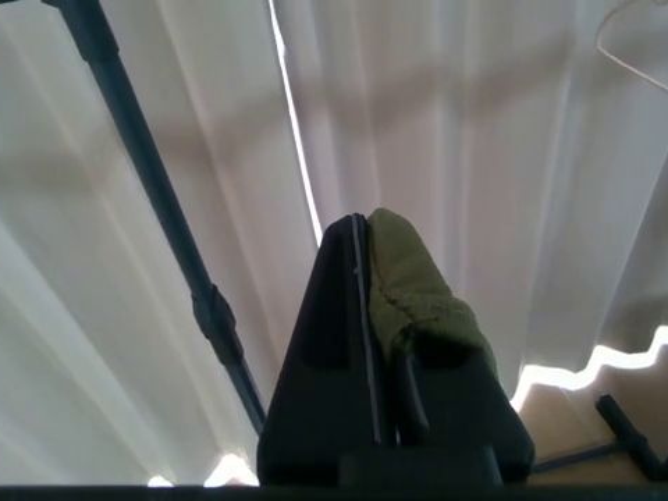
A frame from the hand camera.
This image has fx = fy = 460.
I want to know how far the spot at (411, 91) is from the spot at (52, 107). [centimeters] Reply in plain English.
Somewhere around 44.0 cm.

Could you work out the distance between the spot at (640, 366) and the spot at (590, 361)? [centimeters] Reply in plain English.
Around 12.8 cm, point to point.

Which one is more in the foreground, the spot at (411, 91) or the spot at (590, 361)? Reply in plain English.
Looks like the spot at (411, 91).

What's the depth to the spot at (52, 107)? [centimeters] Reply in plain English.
About 53.0 cm.

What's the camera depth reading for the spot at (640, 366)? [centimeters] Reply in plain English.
That's 115.1 cm.

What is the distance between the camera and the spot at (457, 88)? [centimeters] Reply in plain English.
Approximately 62.0 cm.

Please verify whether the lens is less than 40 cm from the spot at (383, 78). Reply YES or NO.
NO

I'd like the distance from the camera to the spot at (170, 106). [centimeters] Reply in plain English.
Roughly 56.8 cm from the viewpoint.

